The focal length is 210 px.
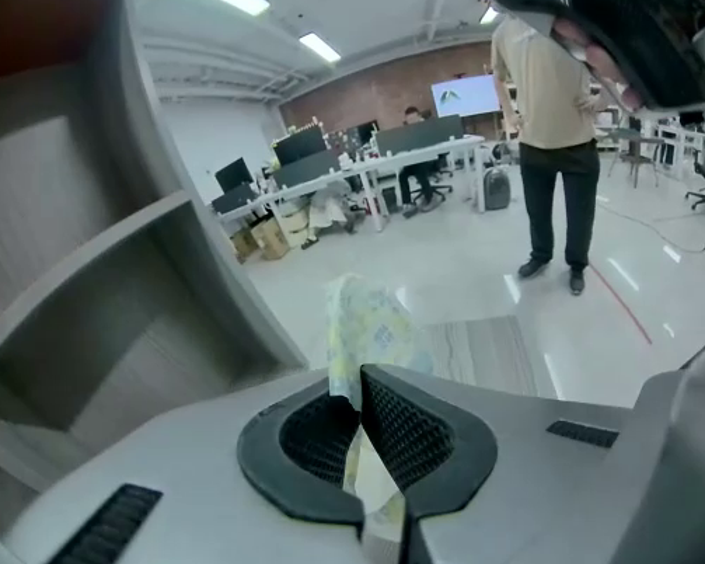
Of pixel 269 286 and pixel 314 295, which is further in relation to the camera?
pixel 269 286

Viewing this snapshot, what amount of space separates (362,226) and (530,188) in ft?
6.484

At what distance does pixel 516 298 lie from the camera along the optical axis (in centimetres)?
111.8

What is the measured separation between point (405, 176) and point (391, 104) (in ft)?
8.127

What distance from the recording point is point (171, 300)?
242 mm

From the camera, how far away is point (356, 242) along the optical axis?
2.396 metres

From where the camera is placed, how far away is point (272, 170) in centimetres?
231.8

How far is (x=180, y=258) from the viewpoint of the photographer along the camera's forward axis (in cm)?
22.1

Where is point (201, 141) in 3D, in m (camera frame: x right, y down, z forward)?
(-2.466, -2.226, 2.539)

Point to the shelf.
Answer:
[84, 281]

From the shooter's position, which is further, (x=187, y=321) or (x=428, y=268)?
(x=428, y=268)

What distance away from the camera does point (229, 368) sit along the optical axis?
0.318 metres

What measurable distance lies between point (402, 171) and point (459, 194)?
2.841ft

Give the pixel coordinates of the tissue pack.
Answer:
[370, 320]

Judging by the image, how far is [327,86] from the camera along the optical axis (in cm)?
337.8

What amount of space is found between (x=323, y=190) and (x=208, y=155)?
2202 millimetres

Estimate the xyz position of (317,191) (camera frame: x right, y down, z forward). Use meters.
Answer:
(-0.453, -1.158, 2.538)

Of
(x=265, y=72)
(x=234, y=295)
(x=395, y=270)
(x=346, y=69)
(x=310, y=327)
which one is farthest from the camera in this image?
(x=346, y=69)

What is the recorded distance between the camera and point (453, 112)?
304.9cm
